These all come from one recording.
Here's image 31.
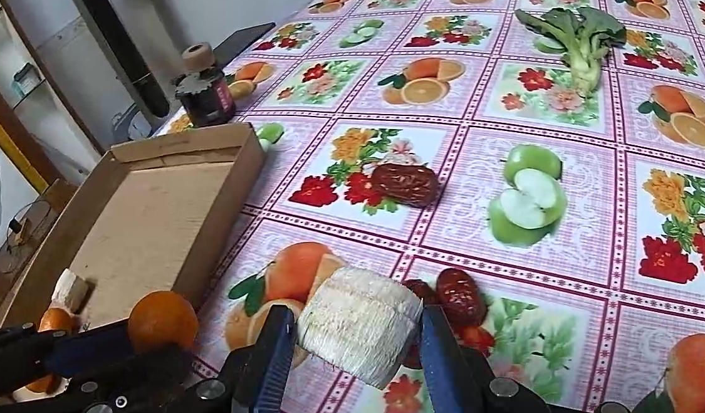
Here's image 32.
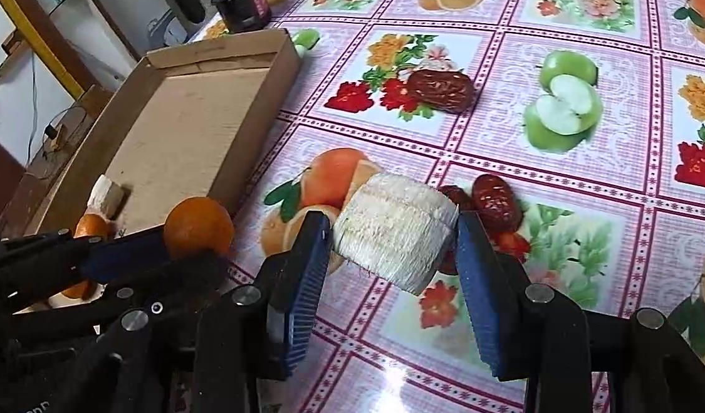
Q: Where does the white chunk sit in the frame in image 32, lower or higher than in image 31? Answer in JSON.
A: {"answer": "higher"}
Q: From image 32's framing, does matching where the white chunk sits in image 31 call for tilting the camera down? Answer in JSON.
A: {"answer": "no"}
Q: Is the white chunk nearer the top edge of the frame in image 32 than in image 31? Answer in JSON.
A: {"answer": "yes"}
